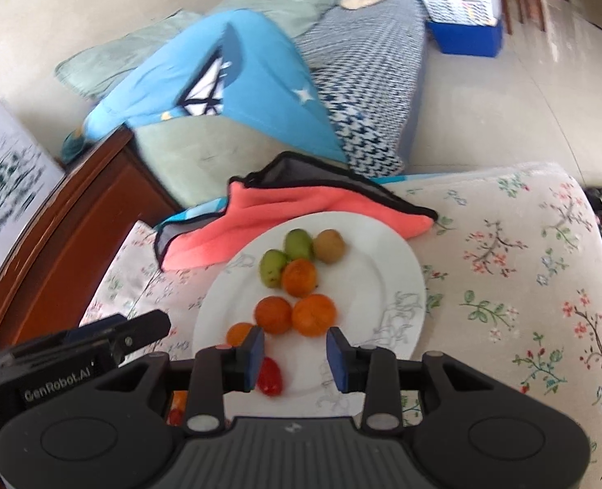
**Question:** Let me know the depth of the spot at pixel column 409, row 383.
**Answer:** About 0.087 m.

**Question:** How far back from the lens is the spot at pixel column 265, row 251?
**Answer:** Roughly 0.304 m.

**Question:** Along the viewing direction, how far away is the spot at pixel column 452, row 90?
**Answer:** Somewhere near 1.022 m.

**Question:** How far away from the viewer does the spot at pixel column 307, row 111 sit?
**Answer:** 0.313 m, roughly.

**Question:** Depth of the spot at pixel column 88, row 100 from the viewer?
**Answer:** About 0.580 m.

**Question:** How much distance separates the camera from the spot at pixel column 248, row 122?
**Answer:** Somewhere near 0.327 m.

